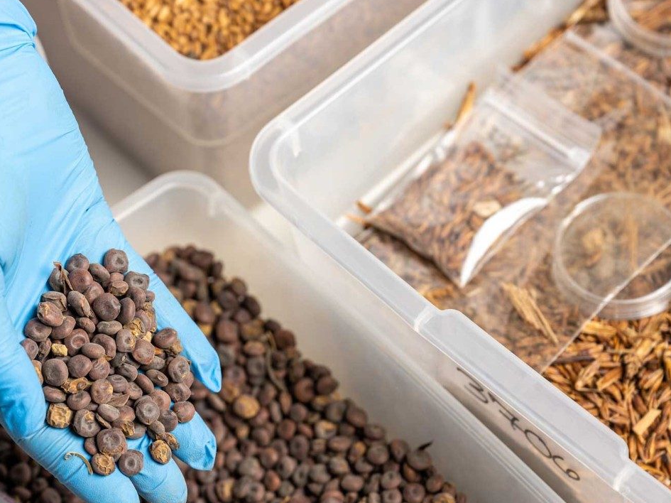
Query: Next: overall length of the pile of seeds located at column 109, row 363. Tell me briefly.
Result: Best guess, 7.9 centimeters.
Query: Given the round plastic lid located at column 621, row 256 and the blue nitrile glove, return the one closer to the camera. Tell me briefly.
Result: Going with the blue nitrile glove.
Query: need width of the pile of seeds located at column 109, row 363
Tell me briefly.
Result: My estimate is 5.1 centimeters.
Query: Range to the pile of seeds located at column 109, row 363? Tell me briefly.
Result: About 51.7 centimeters from the camera.
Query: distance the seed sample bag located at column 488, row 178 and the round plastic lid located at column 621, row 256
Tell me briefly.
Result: I get 6.8 centimeters.
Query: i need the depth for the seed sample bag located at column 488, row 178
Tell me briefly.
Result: I'd estimate 63.9 centimeters.
